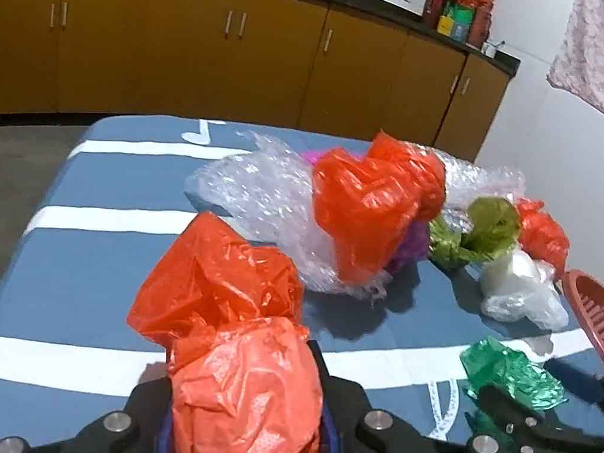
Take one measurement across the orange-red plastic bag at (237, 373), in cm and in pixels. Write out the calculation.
Real span ≈ 3.7 cm
Opposite edges: (173, 394), (309, 351)
Span in the image = √((309 - 173)² + (394 - 351)²) = 143 px
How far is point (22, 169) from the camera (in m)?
1.18
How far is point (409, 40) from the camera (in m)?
1.35
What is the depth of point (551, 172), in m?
1.30
